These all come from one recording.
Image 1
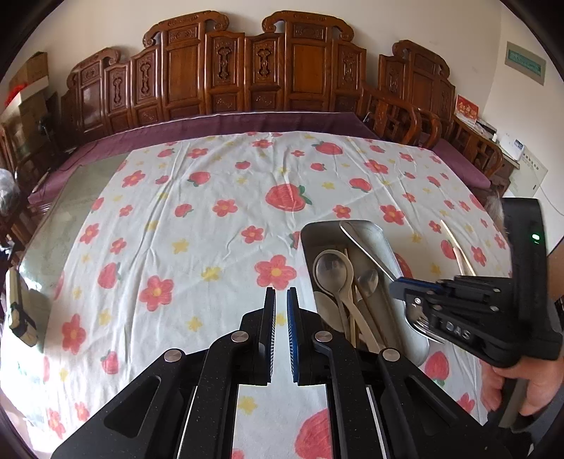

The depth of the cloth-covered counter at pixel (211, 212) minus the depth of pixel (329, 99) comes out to -68 cm.
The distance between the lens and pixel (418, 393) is 5 cm.
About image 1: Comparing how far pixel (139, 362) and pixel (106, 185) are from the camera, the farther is pixel (106, 185).
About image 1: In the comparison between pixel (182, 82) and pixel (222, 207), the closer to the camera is pixel (222, 207).
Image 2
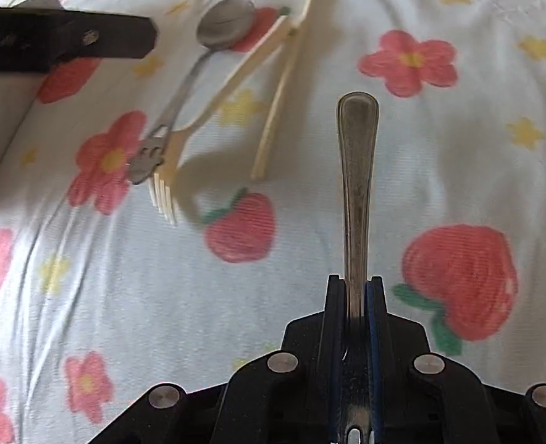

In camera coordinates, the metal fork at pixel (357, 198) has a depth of 14 cm.
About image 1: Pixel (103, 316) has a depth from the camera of 22 cm.
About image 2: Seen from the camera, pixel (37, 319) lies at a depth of 18 cm.
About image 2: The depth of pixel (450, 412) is 6 cm.
